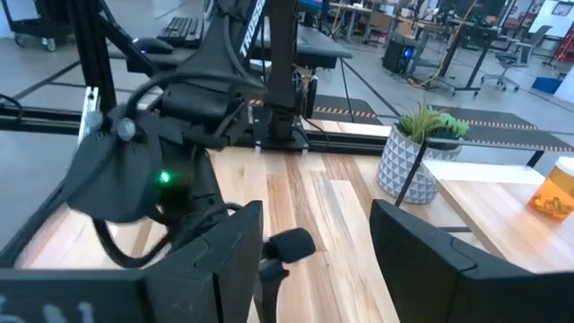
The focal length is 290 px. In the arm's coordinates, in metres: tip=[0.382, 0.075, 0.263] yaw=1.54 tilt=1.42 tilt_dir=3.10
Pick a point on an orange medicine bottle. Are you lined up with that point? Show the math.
Orange medicine bottle: pixel (552, 198)
Going straight down, the gripper lands: below the image
Gap right in the image: about 0.315 m
Gap up in the image: about 0.197 m
Image right, in the arm's axes = (cos(yaw), sin(yaw)) = (cos(1.54), sin(1.54)) = (0.031, 1.000)
Image up, in the arm's axes = (-sin(yaw), cos(yaw)) = (-1.000, 0.031)
Move = gap right * image right + gap up * image up = 0.315 * (0.031, 1.000) + 0.197 * (-1.000, 0.031) = (-0.187, 0.321) m
Target = tip + move = (0.382, 0.075) + (-0.187, 0.321) = (0.195, 0.396) m
Distance to move = sqrt((-0.187)^2 + 0.321^2) = 0.371 m
Lined up (within 0.02 m)? 0.371 >= 0.02, so no
